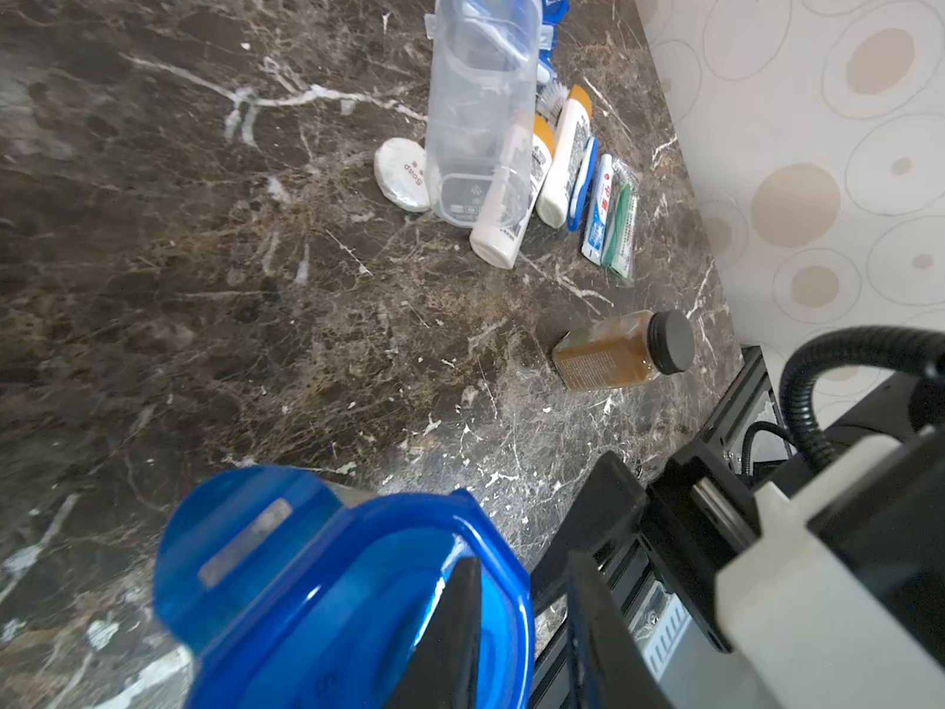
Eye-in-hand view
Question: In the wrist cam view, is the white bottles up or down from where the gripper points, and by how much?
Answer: up by 7.6 centimetres

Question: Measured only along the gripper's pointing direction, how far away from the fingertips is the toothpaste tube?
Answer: approximately 35.1 centimetres

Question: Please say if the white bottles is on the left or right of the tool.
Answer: right

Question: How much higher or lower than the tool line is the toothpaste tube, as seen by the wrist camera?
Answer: up by 3.2 centimetres

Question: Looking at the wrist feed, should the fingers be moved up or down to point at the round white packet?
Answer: up

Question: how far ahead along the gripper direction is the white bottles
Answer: approximately 31.6 centimetres

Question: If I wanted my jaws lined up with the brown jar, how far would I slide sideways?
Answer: right by 6.8 centimetres

